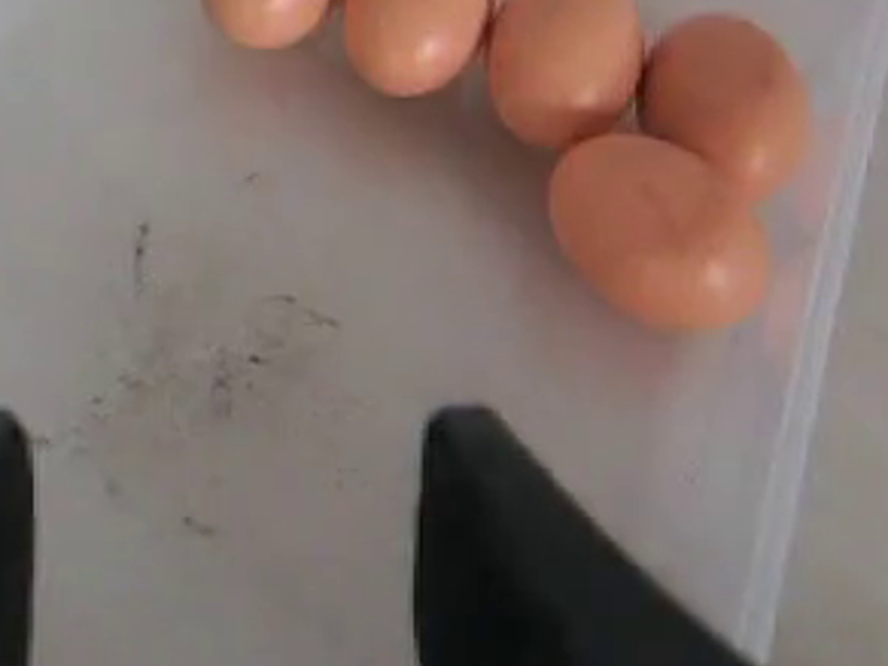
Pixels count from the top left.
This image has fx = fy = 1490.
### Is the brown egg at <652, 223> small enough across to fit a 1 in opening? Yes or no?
no

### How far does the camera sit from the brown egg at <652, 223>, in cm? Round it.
37 cm

